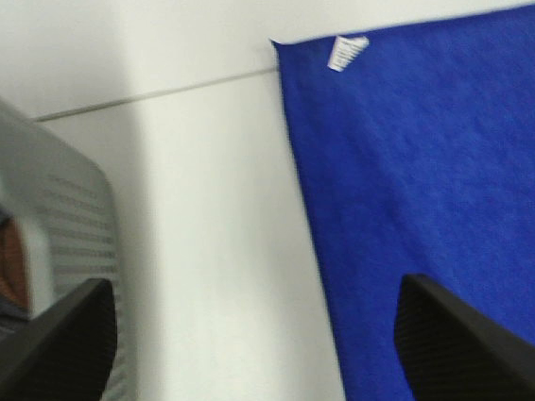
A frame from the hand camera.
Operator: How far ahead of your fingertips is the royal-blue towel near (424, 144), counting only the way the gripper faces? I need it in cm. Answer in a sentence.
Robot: Moving straight along its axis, the tool tip reaches the level of the royal-blue towel after 26.5 cm.
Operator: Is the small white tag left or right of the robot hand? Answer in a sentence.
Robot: Measured against the claw, the small white tag lies right.
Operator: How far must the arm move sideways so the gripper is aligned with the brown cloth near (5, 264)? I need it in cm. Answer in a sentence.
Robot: Laterally, the brown cloth lies away from the gripper tips by 17.0 cm to the left.
